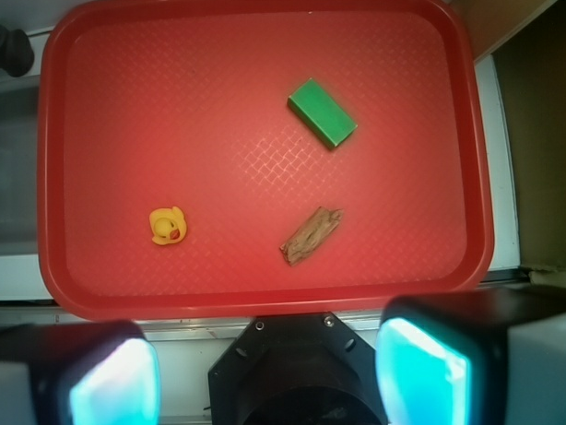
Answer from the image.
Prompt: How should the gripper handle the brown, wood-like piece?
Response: Grip it gently across its narrow sides, since its surface looks rough and uneven.

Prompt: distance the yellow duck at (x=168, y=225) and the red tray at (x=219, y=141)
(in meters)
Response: 0.088

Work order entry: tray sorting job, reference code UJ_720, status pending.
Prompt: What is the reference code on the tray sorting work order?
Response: The reference code is UJ_720.

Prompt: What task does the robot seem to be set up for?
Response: Picking small objects from a tray

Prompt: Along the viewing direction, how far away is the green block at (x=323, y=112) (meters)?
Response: 0.272

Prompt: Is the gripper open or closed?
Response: The gripper is open, with a wide gap between its two fingers.

